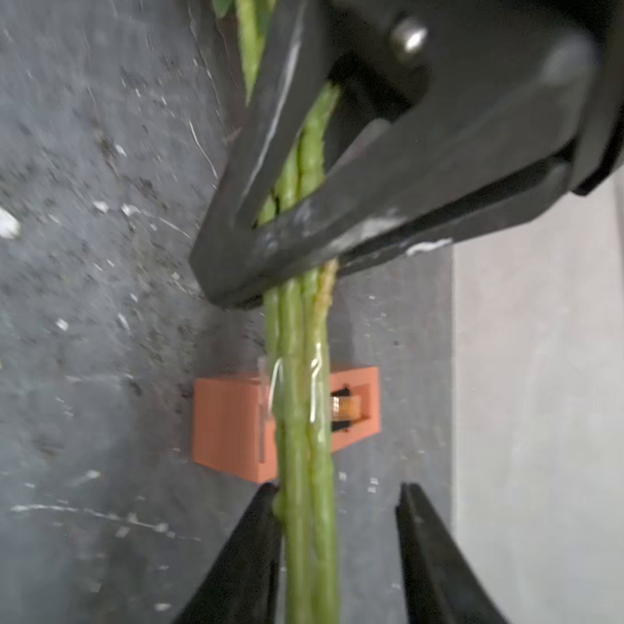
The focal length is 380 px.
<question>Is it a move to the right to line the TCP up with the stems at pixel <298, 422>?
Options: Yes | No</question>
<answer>No</answer>
